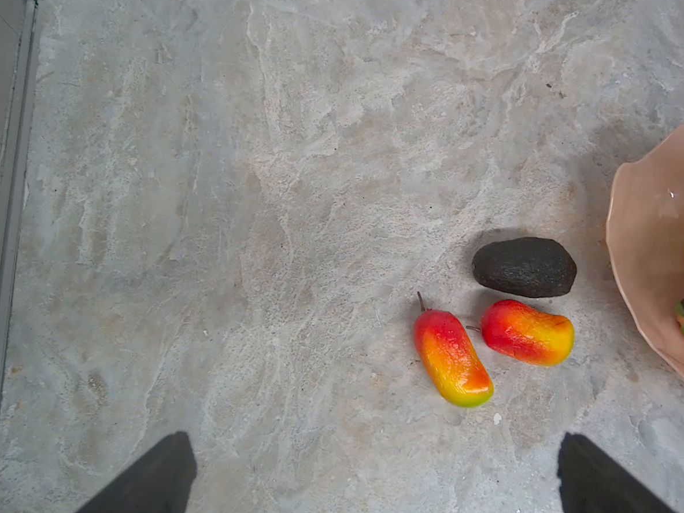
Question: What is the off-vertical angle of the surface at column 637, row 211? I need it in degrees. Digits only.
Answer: 56

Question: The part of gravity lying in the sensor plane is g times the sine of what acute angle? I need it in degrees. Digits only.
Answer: 15

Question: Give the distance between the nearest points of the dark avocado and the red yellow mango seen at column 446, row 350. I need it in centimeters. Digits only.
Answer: 4.5

